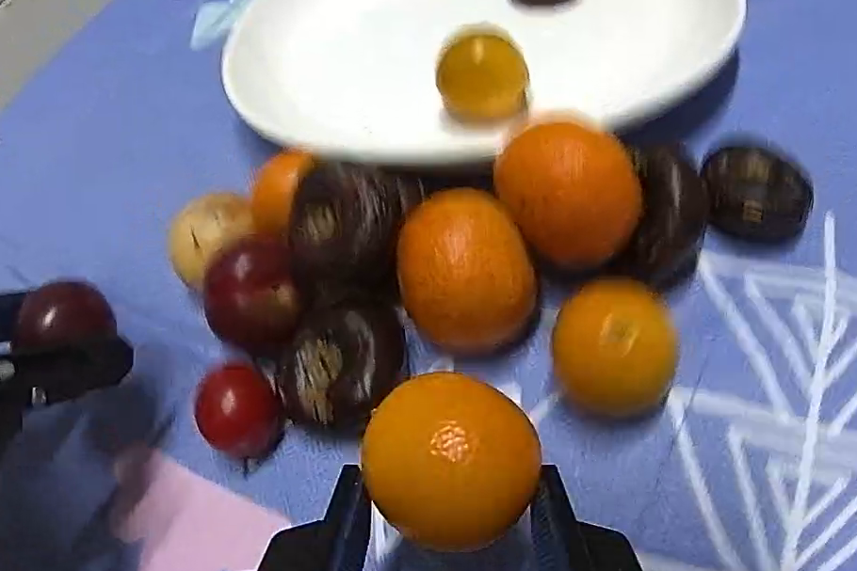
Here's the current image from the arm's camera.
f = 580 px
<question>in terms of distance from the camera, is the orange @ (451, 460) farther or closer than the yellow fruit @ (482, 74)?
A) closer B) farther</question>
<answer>A)</answer>
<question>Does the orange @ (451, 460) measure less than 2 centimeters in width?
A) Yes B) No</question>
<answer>B)</answer>
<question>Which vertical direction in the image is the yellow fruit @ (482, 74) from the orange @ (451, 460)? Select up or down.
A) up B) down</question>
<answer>A)</answer>
